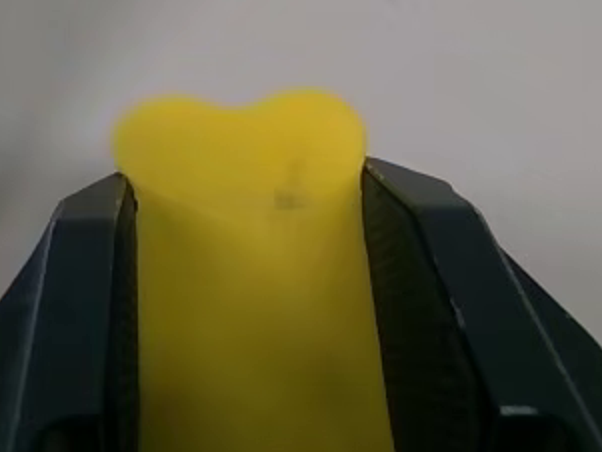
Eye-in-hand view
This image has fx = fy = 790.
distance camera to the surface at [303, 129] - 0.101 m
the surface at [233, 209] distance from lens - 0.095 m
the surface at [113, 309] depth from viewpoint - 0.068 m
distance camera to the surface at [31, 371] - 0.063 m
depth of the surface at [337, 349] - 0.092 m
est. distance the surface at [337, 349] to the surface at [303, 129] - 0.027 m
range to the surface at [145, 283] - 0.092 m
sensor-to-surface at [229, 231] distance - 0.094 m
